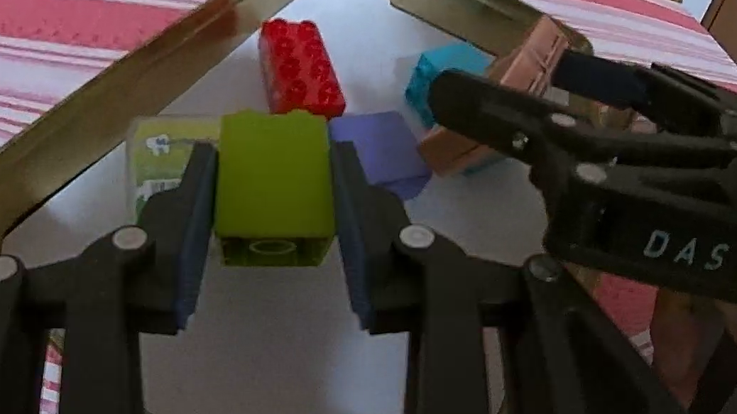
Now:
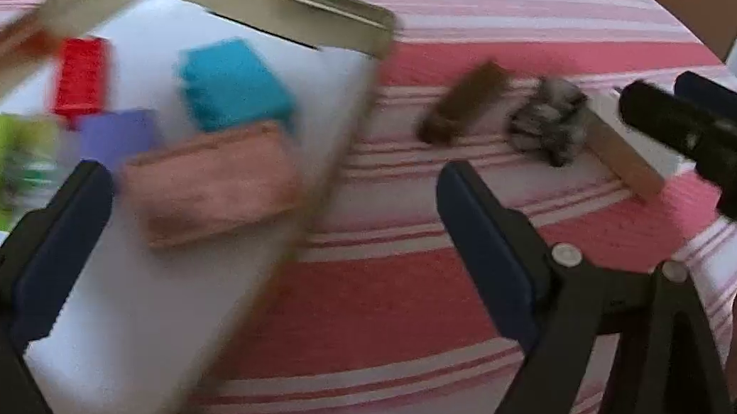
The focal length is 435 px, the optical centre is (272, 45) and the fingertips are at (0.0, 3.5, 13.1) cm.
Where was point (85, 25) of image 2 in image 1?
[274, 4]
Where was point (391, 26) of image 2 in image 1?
[590, 51]
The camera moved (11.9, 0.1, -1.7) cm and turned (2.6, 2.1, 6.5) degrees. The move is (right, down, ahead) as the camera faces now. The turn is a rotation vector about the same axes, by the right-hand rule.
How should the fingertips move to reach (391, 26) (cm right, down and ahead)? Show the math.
In image 1: (590, 51)
Lens distortion: too large to triangulate
Depth by eye ≈ 25.0 cm
Right of the camera ≈ 7.0 cm
Down from the camera ≈ -1.1 cm
Offset = (right, down, depth) − fingertips = (7.0, -1.1, 25.0) − (0.0, 3.5, 13.1) = (7.0, -4.6, 11.9) cm
Between the fingers? no
